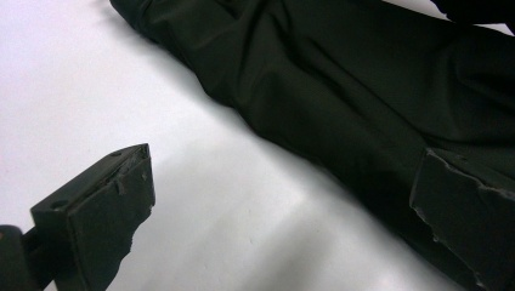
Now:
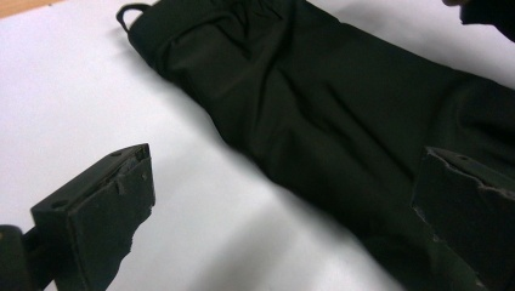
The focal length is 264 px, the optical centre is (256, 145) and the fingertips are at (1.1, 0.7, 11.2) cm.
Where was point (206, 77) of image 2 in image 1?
[189, 31]
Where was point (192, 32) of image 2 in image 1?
out of view
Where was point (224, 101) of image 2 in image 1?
[206, 50]
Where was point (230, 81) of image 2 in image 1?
[213, 34]
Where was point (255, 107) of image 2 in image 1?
[240, 58]
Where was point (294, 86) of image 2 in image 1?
[283, 32]
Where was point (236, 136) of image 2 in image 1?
[219, 88]
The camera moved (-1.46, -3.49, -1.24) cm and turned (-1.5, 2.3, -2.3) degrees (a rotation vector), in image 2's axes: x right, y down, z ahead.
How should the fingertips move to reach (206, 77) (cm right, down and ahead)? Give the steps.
In image 1: (189, 31)
Lens distortion: small
Corrected for the turn = (189, 31) rotated by (1.5, -2.3, 2.3) degrees = (182, 19)
Disparity in y = 19 - 77 = -58 px
Pixels from centre = 19 - 145 = -126 px
Depth = (focal length × move down - pixels from centre × move ahead) / disparity = (264 × (-3.49) - (-126) × (-1.24)) / (-58) = (-921.36 - 156.24) / (-58) = -1077.6 / (-58) = 18.6 cm
Right of the camera = (x - centre x) × depth / focal length = (206 - 256) × 18.6 / 264 = -3.5 cm
Down from the camera = (y - centre y) × depth / focal length = (77 - 145) × 18.6 / 264 = -4.8 cm
Offset = (right, down, depth) - fingertips = (-3.5, -4.8, 18.6) - (1.1, 0.7, 11.2) = (-4.6, -5.5, 7.4) cm
Would closing now pinch that exact spot? no
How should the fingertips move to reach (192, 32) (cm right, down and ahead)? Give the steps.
In image 1: out of view, so can't triangulate
Depth ≈ 19.4 cm
Right of the camera = (x - centre x) × depth / focal length = (192 - 256) × 19.4 / 264 = -4.7 cm
Down from the camera = (y - centre y) × depth / focal length = (32 - 145) × 19.4 / 264 = -8.3 cm
Offset = (right, down, depth) - fingertips = (-4.7, -8.3, 19.4) - (1.1, 0.7, 11.2) = (-5.8, -9.0, 8.2) cm
Would closing now pinch that exact spot? no
